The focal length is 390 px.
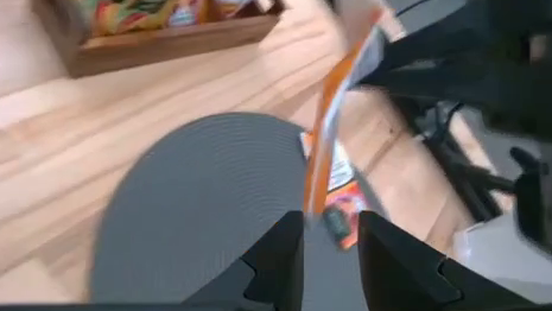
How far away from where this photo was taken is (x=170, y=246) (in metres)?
0.335

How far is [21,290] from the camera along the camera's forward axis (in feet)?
0.882

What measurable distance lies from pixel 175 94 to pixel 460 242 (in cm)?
46.7

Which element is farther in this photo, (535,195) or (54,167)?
(54,167)

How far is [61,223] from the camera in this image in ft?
0.978

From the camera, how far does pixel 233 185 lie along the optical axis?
0.395m

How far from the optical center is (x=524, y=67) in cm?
13.0

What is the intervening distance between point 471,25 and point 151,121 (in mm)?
304

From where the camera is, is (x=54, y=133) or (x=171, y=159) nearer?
(x=54, y=133)

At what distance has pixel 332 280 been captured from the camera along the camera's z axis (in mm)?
422

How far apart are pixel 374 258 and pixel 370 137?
1.634ft

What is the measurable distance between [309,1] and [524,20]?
519 mm

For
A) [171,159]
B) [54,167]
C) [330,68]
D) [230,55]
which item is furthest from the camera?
[330,68]

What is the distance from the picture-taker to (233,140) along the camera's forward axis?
1.367ft

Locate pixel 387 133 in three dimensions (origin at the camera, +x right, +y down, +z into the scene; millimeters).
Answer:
(175, -34, 595)

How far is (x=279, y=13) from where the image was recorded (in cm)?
46.5

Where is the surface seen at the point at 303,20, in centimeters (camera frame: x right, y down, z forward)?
(4.2, -20.2, 57.8)

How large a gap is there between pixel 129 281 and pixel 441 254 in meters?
0.287

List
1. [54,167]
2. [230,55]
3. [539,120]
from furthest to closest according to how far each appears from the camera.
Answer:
1. [230,55]
2. [54,167]
3. [539,120]

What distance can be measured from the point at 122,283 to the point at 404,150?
0.455 metres

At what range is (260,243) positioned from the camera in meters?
0.082

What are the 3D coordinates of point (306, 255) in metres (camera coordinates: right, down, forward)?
(0.034, 0.109, 0.415)

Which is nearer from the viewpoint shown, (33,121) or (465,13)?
(465,13)
